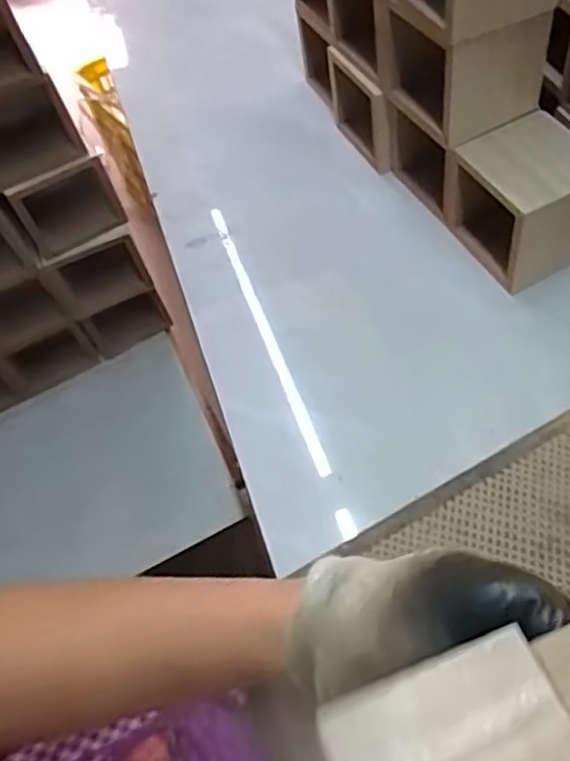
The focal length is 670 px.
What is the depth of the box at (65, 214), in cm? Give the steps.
Opposite edges: (23, 227), (112, 185)
Physical size ~ 9.7 cm
Apparent size = sqrt((112 - 23)**2 + (227 - 185)**2) = 98 px
Distance from the camera = focal length * physical size / apparent size = 670 * 9.7 / 98 = 66.3 cm
